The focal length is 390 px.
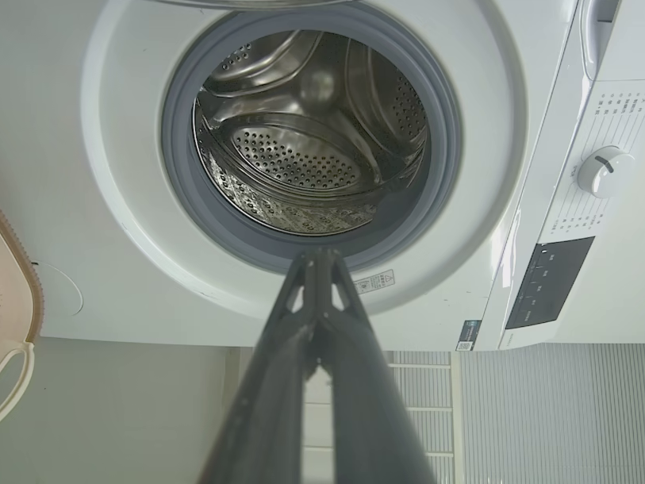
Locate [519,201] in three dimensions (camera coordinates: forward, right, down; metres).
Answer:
(0.455, 0.230, -0.047)

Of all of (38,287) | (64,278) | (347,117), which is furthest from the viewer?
(347,117)

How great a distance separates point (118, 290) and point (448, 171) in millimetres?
478

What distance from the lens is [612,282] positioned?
1.853 ft

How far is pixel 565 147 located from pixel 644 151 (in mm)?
116

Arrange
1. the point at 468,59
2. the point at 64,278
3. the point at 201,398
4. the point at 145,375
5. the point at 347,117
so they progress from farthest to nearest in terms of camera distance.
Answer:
the point at 201,398
the point at 145,375
the point at 347,117
the point at 64,278
the point at 468,59

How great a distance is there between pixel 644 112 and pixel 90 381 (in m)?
1.03

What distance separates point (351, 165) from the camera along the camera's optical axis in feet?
2.79

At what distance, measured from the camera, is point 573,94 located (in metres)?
0.39

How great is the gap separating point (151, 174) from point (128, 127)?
60 mm

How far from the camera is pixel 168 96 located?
418mm

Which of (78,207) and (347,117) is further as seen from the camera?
(347,117)

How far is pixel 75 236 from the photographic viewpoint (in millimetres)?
508

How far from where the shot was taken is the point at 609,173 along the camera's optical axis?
41.9 centimetres

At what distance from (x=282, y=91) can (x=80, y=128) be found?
44.0cm

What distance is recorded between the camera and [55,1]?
0.35 metres

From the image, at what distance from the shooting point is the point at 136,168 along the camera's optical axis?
1.532 ft

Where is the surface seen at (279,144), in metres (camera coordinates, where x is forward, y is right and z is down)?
(0.837, -0.093, -0.208)

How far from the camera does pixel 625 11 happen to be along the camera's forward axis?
0.34m

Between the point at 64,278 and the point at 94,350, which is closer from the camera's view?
the point at 64,278

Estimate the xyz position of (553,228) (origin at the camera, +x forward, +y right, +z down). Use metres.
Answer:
(0.478, 0.285, -0.017)

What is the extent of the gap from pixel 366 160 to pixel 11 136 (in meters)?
0.61

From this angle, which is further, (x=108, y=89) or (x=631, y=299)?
(x=631, y=299)
